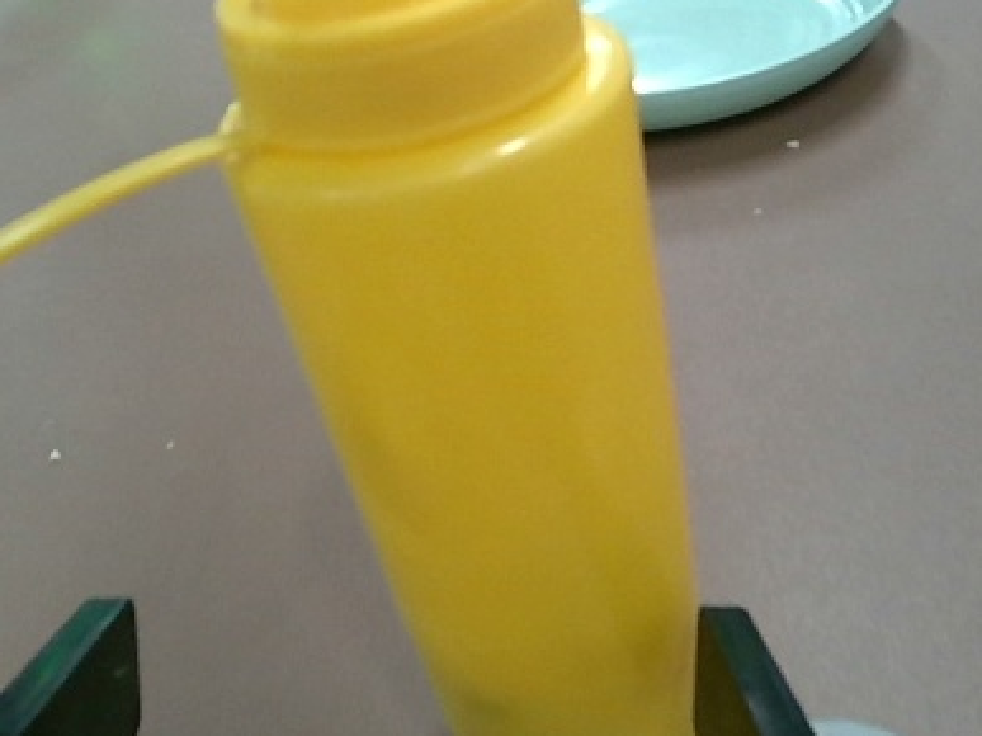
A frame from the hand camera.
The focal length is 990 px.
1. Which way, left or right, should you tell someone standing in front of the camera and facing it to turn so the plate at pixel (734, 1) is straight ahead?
left
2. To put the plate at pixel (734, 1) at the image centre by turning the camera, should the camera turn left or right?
right
